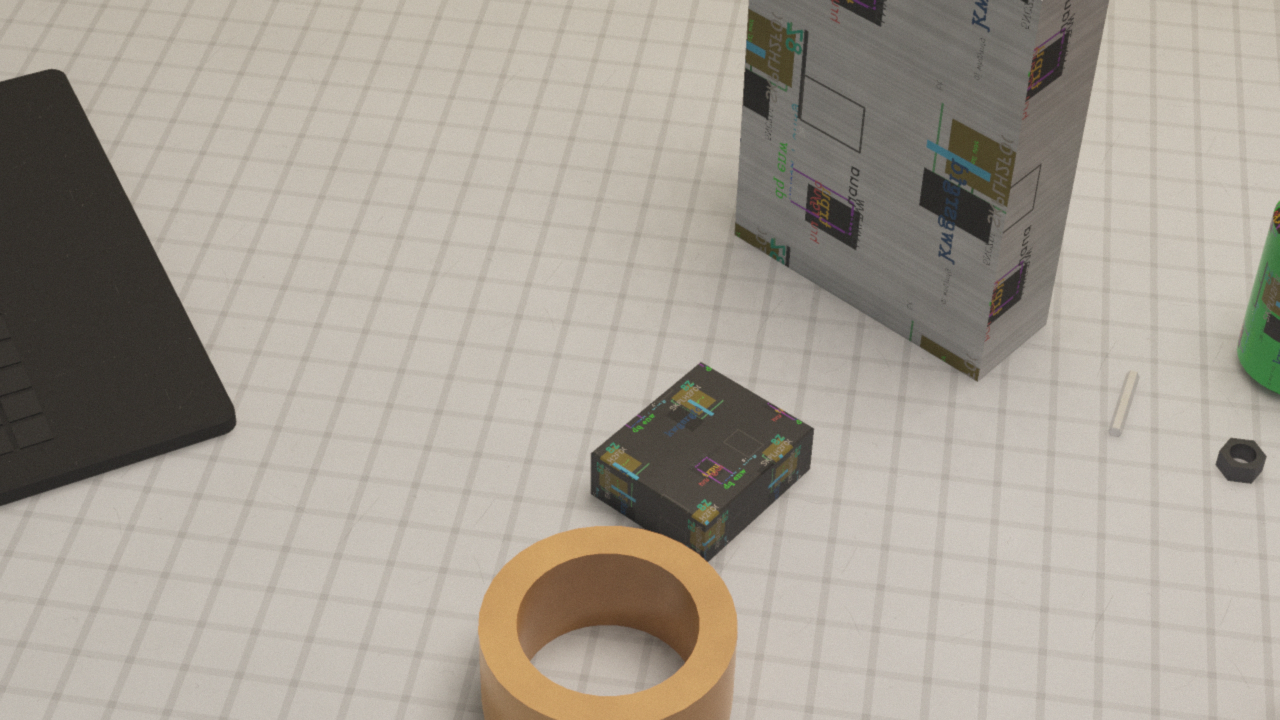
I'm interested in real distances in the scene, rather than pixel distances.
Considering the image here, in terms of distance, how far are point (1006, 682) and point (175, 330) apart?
43.7 centimetres

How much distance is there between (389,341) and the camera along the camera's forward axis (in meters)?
1.121

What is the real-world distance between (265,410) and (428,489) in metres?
0.096

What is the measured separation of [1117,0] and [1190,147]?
14.1 cm

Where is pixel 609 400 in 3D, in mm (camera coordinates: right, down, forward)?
(-15, 20, 1094)

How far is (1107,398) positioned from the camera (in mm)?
1100

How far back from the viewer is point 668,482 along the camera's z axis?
1015mm

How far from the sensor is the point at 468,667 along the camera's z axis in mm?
975

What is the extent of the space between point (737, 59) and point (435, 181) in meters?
0.201

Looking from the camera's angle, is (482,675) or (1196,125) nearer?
(482,675)

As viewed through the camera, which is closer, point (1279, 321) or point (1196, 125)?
point (1279, 321)

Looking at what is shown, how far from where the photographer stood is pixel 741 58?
129.6 cm

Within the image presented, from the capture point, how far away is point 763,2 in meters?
1.073

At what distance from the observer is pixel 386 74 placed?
4.197ft

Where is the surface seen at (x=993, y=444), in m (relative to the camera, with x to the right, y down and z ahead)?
(0.169, 0.040, 1.077)

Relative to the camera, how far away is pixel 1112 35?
1318mm
